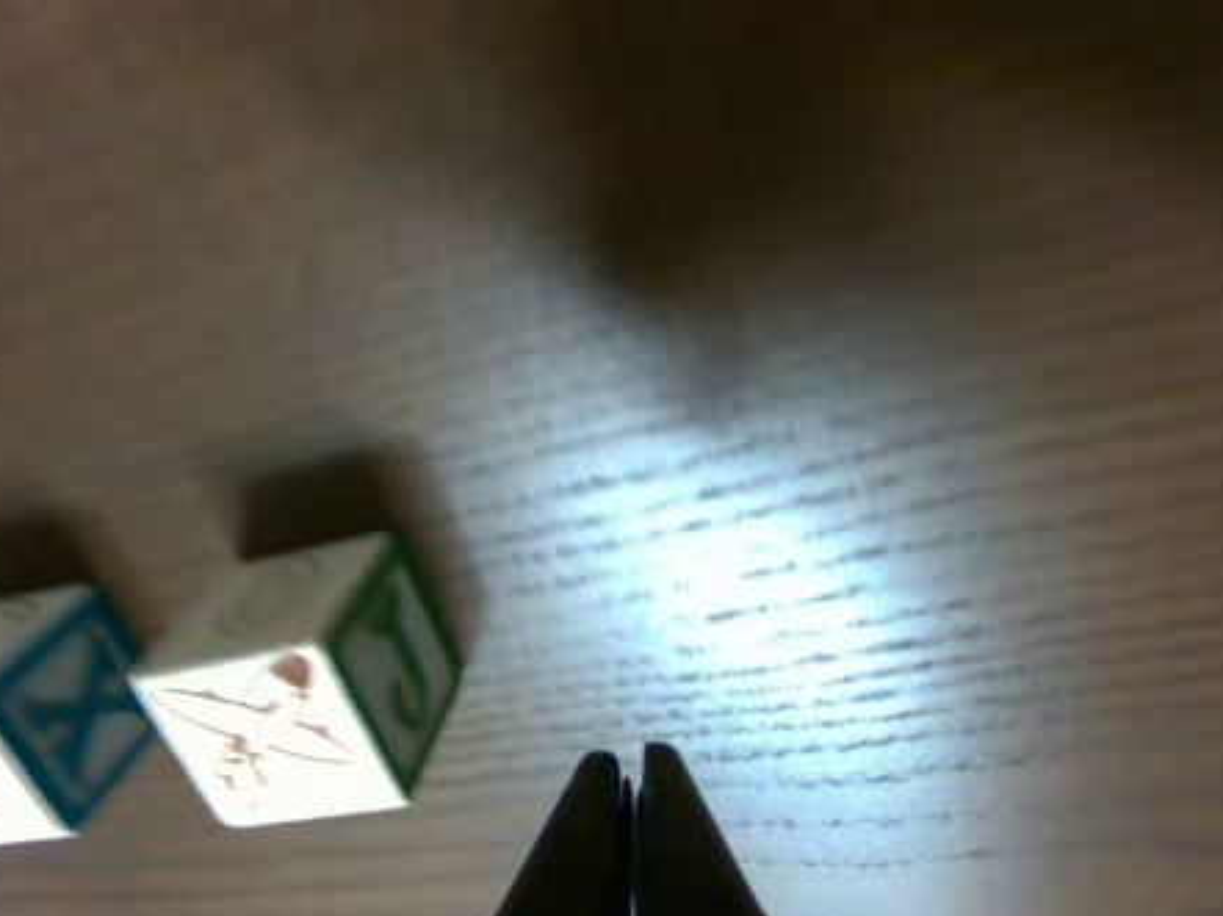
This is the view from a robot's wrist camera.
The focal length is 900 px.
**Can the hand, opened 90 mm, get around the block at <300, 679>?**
yes

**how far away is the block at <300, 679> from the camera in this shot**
Looks like 11.6 cm.

